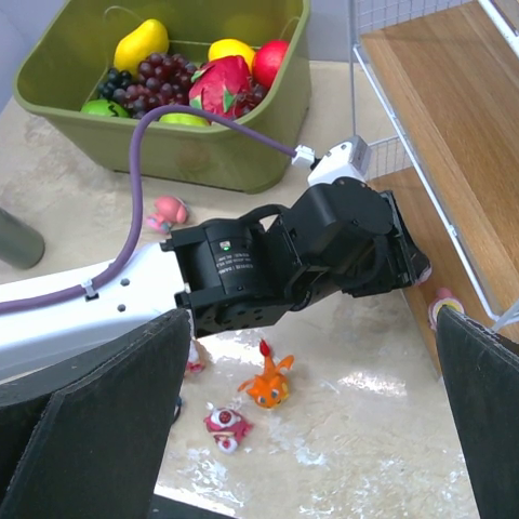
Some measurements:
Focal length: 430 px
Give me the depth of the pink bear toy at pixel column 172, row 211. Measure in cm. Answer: 61.1 centimetres
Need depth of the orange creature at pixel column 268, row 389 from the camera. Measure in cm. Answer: 46.5 centimetres
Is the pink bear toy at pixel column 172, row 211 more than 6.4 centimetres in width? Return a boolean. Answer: false
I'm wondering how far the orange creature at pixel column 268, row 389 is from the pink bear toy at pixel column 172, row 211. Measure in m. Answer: 0.301 metres
